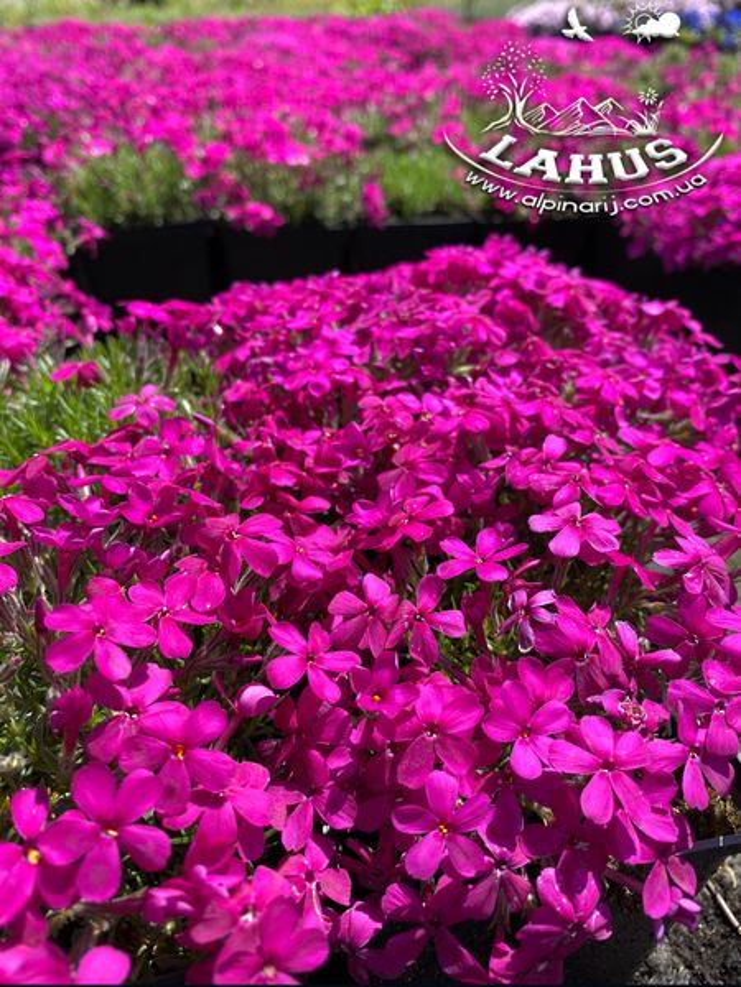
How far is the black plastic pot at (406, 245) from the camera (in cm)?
66.7
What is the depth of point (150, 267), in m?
0.650
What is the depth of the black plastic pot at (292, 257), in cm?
66.2
